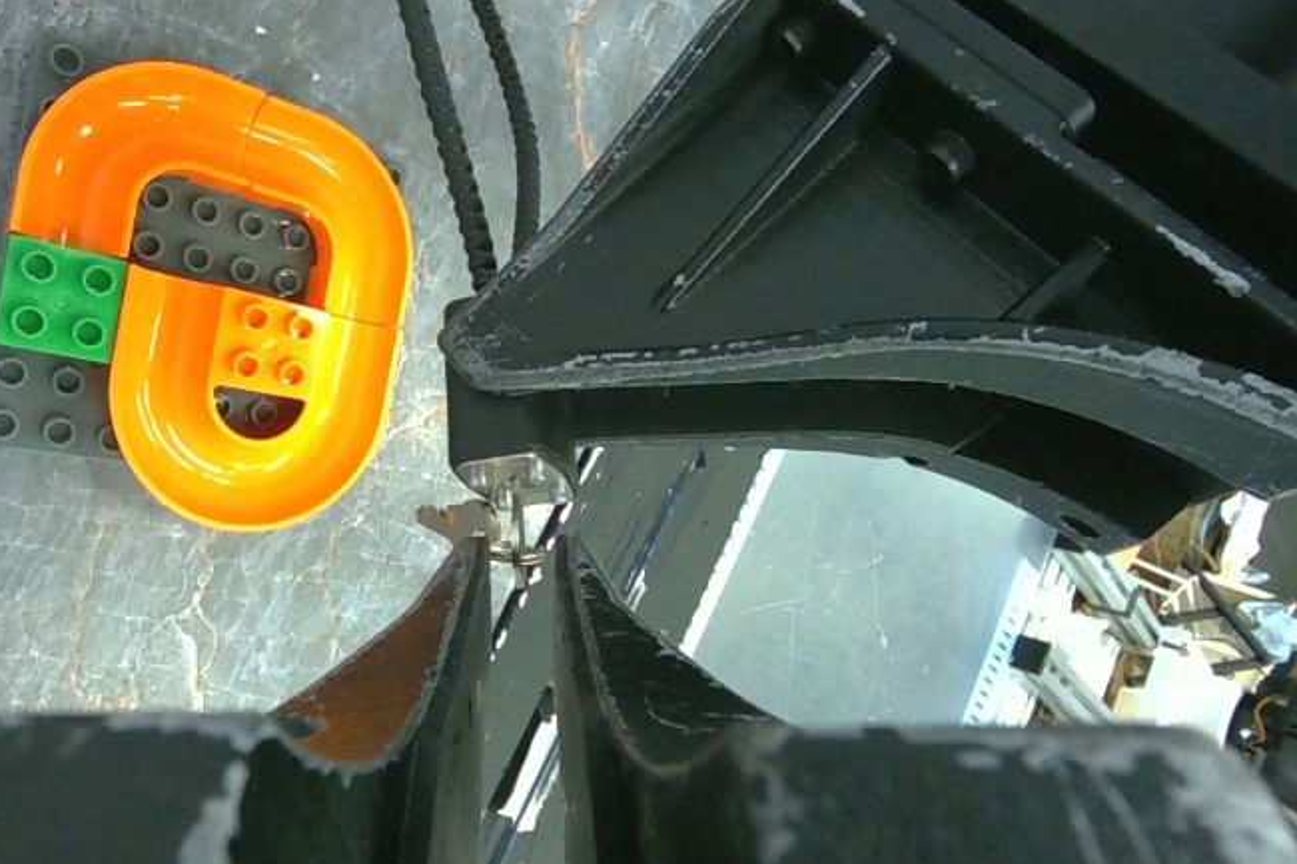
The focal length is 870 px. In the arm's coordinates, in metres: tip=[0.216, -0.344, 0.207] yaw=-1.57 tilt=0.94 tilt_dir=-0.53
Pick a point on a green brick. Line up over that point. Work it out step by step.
Green brick: at (60, 282)
Spot straight below the gripper: (231, 455)
Error right in the image ~ -0.048 m
Error up in the image ~ 0.054 m
Image right, in the arm's axes = (cos(yaw), sin(yaw)) = (cos(-1.57), sin(-1.57)) = (0.001, -1.000)
Image up, in the arm's axes = (-sin(yaw), cos(yaw)) = (1.000, 0.001)
Move = error right * image right + error up * image up = -0.048 * (0.001, -1.000) + 0.054 * (1.000, 0.001) = (0.054, 0.048) m
New position = tip + move = (0.216, -0.344) + (0.054, 0.048) = (0.270, -0.296) m
Length of the move = sqrt(0.054**2 + 0.048**2) = 0.072 m
Lined up before the move (within 0.02 m)? 0.072 >= 0.02, so no
